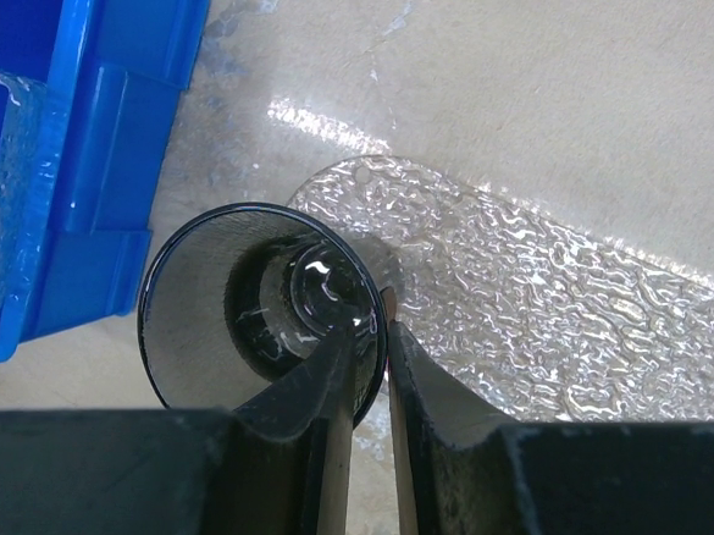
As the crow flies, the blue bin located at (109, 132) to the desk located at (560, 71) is 0.209 m.
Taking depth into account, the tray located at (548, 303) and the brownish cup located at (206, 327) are 0.161 m apart.
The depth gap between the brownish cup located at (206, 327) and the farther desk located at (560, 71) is 0.042 m.
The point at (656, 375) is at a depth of 0.227 m.
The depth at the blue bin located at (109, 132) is 0.215 m.
